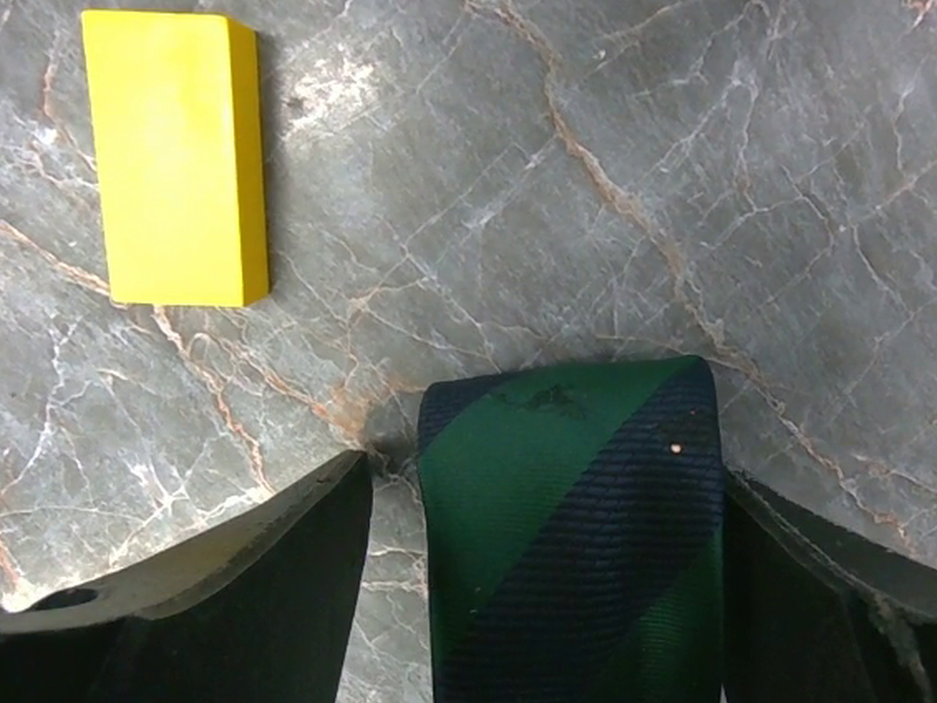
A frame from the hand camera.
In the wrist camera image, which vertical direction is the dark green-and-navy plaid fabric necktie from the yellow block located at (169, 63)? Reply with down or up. down
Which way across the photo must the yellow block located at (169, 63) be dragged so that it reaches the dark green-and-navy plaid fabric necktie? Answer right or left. right
